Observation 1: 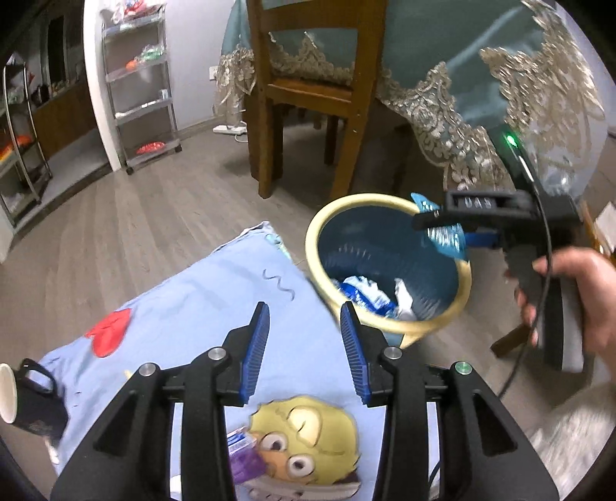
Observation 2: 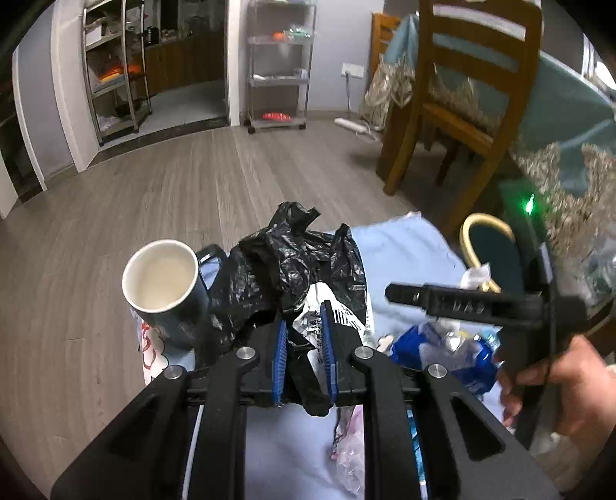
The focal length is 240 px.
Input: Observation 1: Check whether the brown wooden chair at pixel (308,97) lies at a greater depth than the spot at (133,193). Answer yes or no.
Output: no
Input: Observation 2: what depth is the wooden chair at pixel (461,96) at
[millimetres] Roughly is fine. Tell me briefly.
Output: 472 millimeters.
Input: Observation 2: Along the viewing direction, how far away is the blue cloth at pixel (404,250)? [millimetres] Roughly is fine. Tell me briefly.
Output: Roughly 374 millimeters from the viewpoint.
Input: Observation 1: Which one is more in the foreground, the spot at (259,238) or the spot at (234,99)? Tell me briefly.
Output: The spot at (259,238) is nearer.
